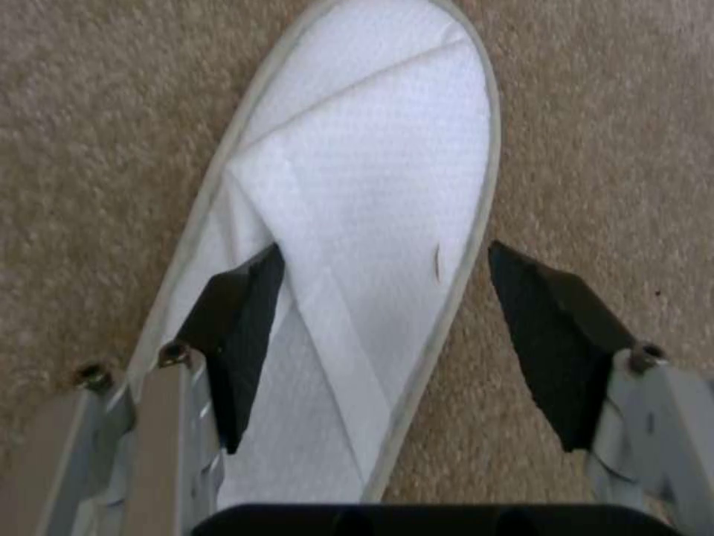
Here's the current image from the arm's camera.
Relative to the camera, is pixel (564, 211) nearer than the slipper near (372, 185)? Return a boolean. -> false
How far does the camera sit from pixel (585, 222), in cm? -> 19.1
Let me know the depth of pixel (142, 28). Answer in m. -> 0.159
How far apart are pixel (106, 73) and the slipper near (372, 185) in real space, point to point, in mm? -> 117
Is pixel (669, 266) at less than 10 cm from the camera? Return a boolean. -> false
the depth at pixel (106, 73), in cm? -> 15.0
